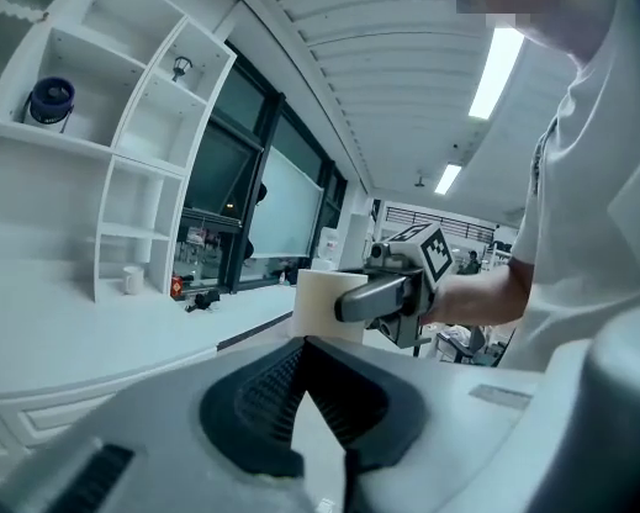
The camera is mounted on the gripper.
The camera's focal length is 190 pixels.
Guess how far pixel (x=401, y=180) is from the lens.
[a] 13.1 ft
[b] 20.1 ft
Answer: a
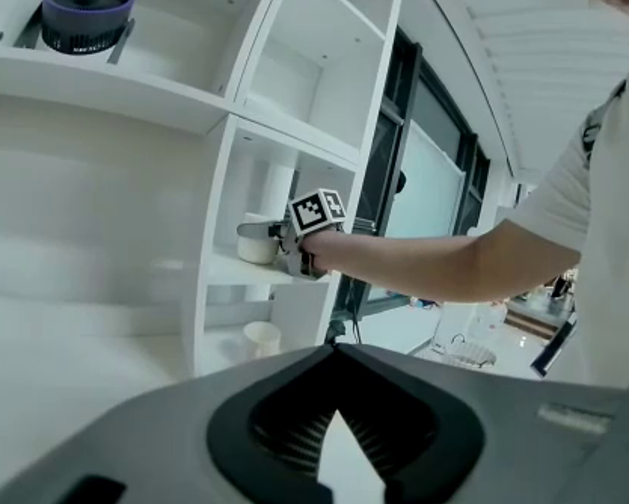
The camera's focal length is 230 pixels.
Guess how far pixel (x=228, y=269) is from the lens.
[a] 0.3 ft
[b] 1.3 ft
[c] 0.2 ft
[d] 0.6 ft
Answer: b
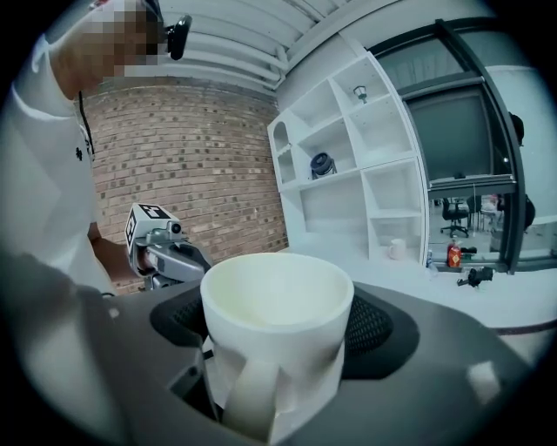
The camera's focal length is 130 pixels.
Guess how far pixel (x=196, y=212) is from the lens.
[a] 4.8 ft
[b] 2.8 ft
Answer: b
